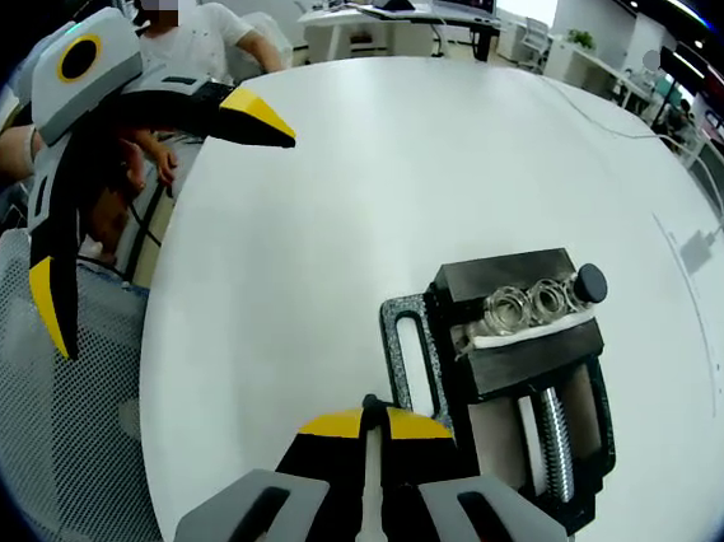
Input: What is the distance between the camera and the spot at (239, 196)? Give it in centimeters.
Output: 21.4
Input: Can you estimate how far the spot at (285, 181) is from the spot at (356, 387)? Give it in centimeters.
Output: 17.5
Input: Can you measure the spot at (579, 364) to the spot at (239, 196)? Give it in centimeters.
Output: 26.9
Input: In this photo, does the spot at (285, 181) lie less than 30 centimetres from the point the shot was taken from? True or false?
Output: True
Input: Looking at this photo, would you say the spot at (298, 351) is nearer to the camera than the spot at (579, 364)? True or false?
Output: False
